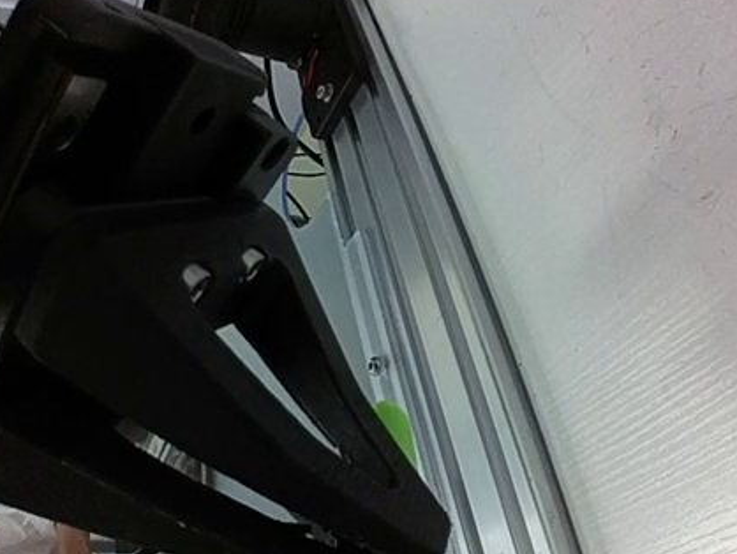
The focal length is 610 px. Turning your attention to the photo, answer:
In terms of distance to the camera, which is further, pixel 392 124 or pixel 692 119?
pixel 392 124

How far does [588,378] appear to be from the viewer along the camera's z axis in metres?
0.22

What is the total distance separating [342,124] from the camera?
0.41m

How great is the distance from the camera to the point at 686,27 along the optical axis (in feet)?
0.62

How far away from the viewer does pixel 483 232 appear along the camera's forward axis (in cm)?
28.4

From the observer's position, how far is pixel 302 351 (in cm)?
12.0

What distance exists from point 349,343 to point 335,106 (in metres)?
0.16

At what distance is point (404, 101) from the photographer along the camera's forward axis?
357mm

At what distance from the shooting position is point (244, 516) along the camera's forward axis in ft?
0.32

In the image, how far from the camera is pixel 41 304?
0.246 ft

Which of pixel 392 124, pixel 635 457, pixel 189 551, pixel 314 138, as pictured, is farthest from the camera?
pixel 314 138

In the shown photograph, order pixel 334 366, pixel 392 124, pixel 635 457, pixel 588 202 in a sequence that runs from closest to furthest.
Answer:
pixel 334 366
pixel 635 457
pixel 588 202
pixel 392 124

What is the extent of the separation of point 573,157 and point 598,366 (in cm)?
8.6

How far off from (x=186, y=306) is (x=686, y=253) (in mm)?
168

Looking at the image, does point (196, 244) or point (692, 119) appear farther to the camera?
point (692, 119)

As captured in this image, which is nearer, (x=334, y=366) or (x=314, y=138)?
(x=334, y=366)

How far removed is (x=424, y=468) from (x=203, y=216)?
216mm

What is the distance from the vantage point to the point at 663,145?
0.20 metres

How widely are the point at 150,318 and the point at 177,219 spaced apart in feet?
0.07

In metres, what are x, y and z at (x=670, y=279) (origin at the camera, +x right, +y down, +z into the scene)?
(0.103, 0.000, 0.191)

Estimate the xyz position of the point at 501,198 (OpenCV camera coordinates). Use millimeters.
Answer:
(61, -37, 276)

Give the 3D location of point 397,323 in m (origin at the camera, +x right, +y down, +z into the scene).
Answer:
(0.015, 0.025, 0.321)

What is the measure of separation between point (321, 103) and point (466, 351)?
0.23m
